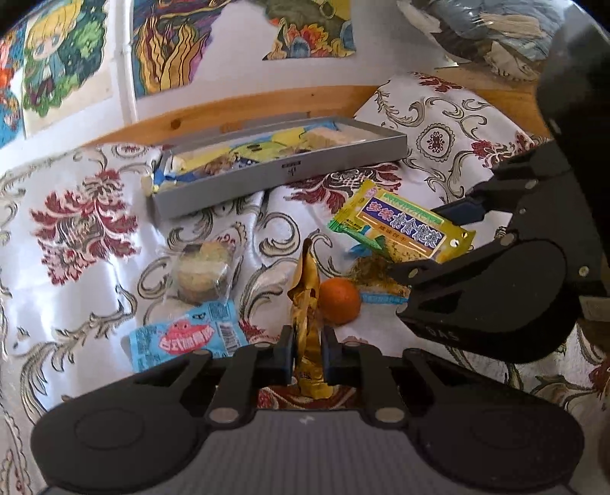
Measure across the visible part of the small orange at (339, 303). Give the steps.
True span ≈ 3.7 cm
Endpoints: (339, 277), (339, 324)
Span in the image = 324 - 277 = 47 px
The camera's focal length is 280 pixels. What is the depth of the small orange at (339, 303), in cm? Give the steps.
Depth = focal length * true span / span in the image = 280 * 3.7 / 47 = 22.0 cm
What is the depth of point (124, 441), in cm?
4.2
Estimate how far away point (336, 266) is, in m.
0.270
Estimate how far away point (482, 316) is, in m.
0.082
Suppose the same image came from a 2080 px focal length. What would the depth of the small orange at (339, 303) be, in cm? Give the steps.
Depth = focal length * true span / span in the image = 2080 * 3.7 / 47 = 163.7 cm
